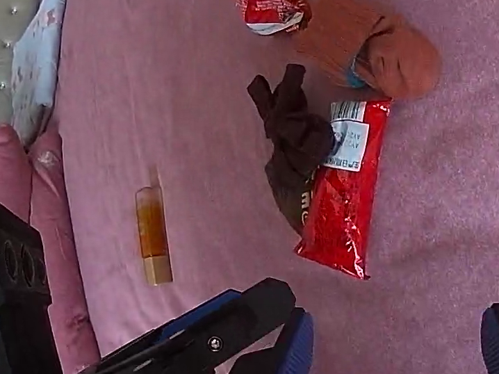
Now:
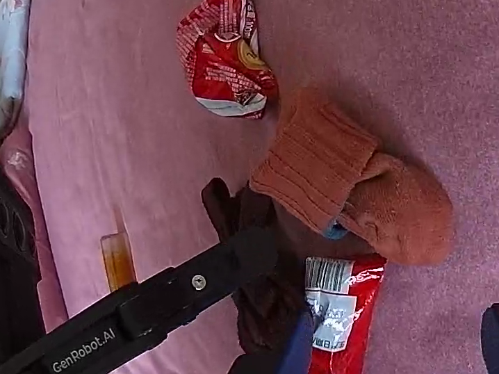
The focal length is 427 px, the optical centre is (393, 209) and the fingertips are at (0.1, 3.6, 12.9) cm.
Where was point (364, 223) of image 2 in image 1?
[374, 59]
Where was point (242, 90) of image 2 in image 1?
[285, 11]
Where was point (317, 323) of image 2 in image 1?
[337, 147]
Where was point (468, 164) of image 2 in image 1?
[445, 19]
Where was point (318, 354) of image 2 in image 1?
[336, 172]
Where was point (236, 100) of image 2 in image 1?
[280, 20]
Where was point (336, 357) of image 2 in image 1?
[351, 178]
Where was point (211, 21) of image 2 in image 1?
out of view
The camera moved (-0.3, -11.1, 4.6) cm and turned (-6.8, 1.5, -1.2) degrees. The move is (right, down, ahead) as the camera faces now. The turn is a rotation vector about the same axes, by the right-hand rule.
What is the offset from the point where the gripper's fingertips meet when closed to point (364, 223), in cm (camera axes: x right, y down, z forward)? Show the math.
In image 1: (374, 59)
Lens distortion: small
With the camera's turn undone = (374, 59) rotated by (6.8, -1.5, 1.2) degrees = (365, -1)
Shift in y = -1 − 223 = -224 px
Pixels from centre = -1 − 209 = -210 px
Depth = (focal length × move down − pixels from centre × move ahead) ÷ shift = (427 × (-11.1) − (-210) × 4.6) ÷ (-224) = (-4739.7 − (-966)) ÷ (-224) = -3773.7 ÷ (-224) = 16.8 cm
Right of the camera = (x − centre x) × depth ÷ focal length = (364 − 393) × 16.8 ÷ 427 = -1.1 cm
Down from the camera = (y − centre y) × depth ÷ focal length = (223 − 209) × 16.8 ÷ 427 = 0.6 cm
From the fingertips = (right, down, depth) − fingertips = (-1.1, 0.6, 16.8) − (0.1, 3.6, 12.9) = (-1.2, -3.0, 3.9) cm
Between the fingers? no
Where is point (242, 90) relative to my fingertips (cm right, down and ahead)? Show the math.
In image 1: (285, 11)
Lens distortion: too large to triangulate
Depth by eye ≈ 20.2 cm
Right of the camera ≈ -7.7 cm
Down from the camera ≈ -6.1 cm
From the fingertips = (right, down, depth) − fingertips = (-7.7, -6.1, 20.2) − (0.1, 3.6, 12.9) = (-7.8, -9.7, 7.3) cm
Between the fingers? no
